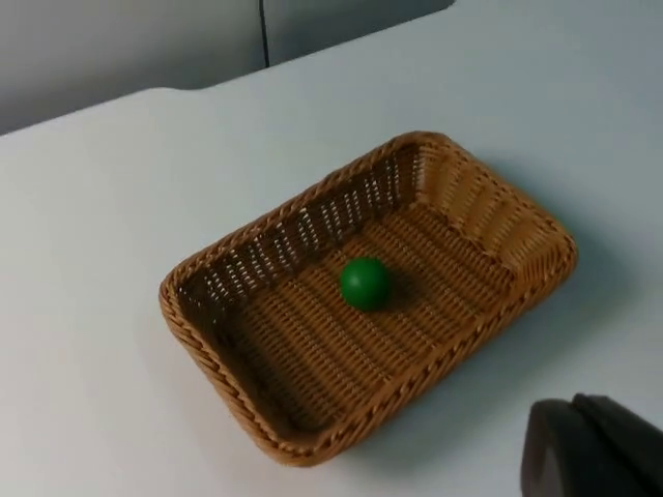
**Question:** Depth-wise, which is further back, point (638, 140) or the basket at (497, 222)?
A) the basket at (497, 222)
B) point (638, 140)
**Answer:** B

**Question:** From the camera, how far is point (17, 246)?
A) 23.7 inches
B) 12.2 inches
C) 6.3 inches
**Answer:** A

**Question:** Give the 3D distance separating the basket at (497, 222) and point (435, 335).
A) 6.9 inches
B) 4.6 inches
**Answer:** B

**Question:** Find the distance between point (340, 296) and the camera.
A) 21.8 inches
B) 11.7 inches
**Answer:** A

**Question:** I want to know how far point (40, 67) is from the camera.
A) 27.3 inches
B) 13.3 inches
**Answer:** A

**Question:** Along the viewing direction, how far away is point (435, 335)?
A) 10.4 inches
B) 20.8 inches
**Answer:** B

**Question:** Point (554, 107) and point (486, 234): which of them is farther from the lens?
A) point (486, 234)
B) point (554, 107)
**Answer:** B

